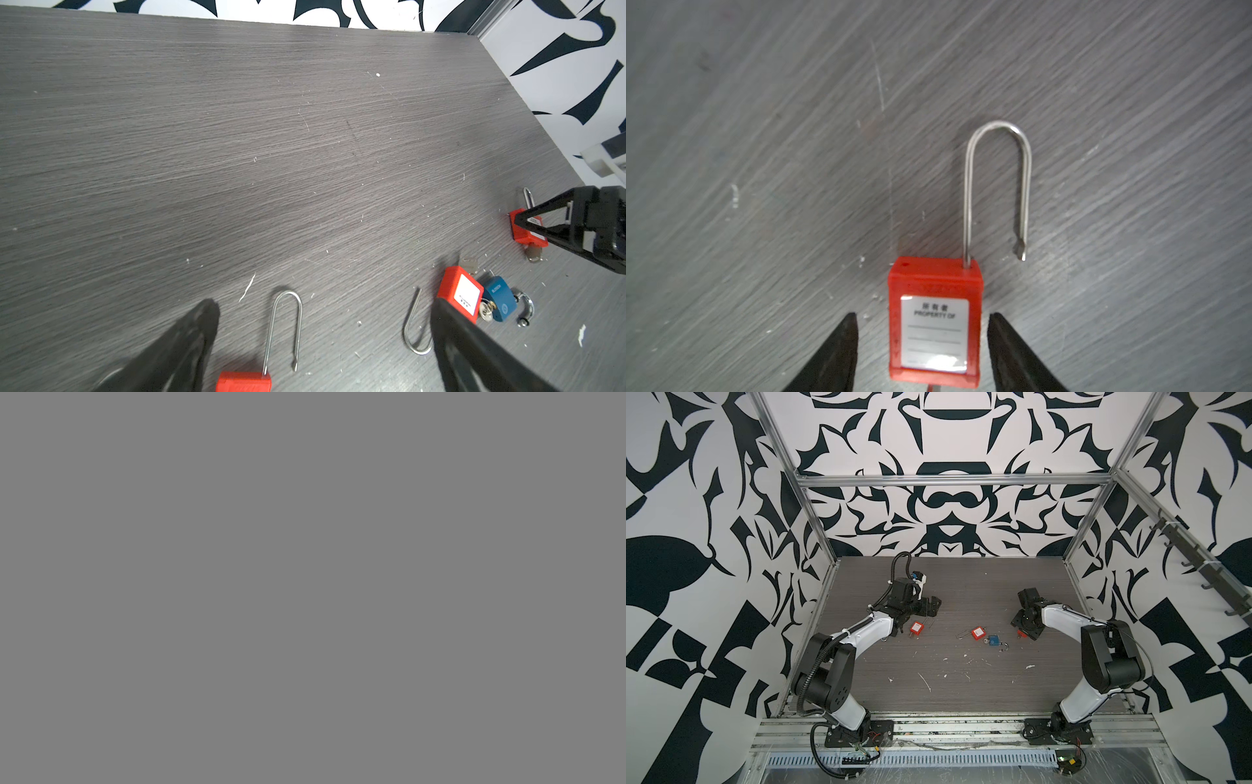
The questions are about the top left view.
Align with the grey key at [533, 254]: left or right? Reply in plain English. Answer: With the gripper as reference, the grey key at [533, 254] sits to the right.
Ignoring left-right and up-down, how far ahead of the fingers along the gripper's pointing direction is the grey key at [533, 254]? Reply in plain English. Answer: Looking down the gripper's axis, the fingertips are behind the grey key at [533, 254] by 7.1 in.
